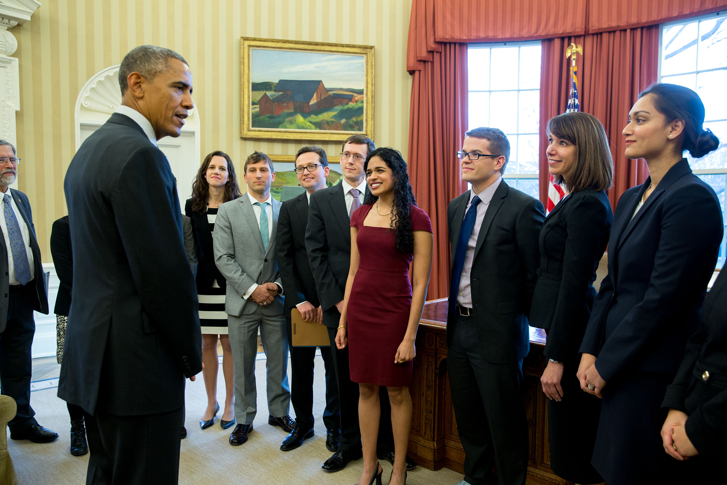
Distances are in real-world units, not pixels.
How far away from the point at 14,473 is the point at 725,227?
615cm

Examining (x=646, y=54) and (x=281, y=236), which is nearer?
(x=281, y=236)

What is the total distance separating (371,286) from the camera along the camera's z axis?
2.37m

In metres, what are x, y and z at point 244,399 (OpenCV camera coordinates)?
(-0.77, 1.01, 3.19)

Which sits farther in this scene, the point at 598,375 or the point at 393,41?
the point at 393,41

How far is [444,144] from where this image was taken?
19.1 feet

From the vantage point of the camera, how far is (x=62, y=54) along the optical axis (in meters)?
5.18

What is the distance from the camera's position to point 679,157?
1.58m

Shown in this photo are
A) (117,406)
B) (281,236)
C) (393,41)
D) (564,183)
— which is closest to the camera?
(117,406)

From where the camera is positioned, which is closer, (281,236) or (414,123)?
(281,236)

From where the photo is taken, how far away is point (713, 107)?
5.00 meters

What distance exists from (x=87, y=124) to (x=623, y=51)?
5.72 m

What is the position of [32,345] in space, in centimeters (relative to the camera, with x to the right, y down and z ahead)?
(-339, 105, 506)

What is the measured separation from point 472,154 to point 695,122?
0.89m

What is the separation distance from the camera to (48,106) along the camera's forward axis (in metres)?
5.17

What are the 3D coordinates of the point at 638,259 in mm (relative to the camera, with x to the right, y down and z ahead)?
(846, 53, 1517)

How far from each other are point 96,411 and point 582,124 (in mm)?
1940

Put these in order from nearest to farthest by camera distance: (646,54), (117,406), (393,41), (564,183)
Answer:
(117,406), (564,183), (646,54), (393,41)

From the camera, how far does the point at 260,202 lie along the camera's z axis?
332 centimetres

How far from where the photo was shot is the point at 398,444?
2424 mm

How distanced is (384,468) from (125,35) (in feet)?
16.9

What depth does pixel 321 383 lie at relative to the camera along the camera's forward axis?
14.5 ft

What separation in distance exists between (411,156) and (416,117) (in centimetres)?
46
